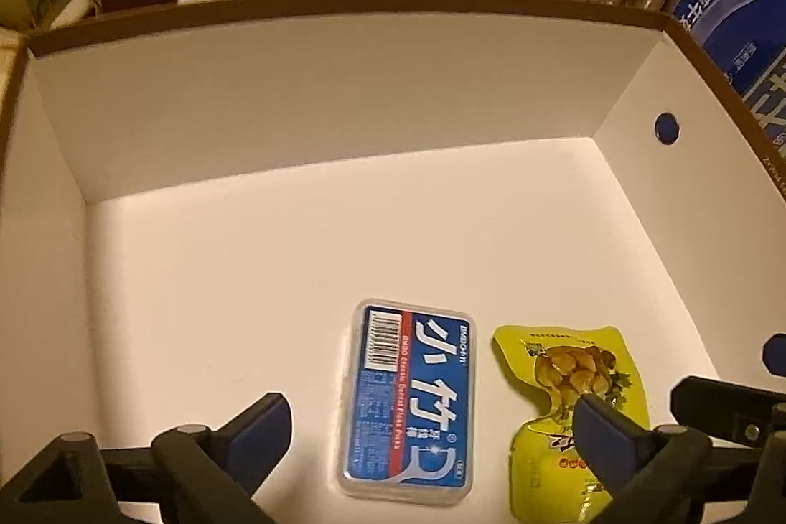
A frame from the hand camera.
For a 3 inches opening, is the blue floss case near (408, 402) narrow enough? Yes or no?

yes

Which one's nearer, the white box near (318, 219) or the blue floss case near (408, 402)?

the blue floss case

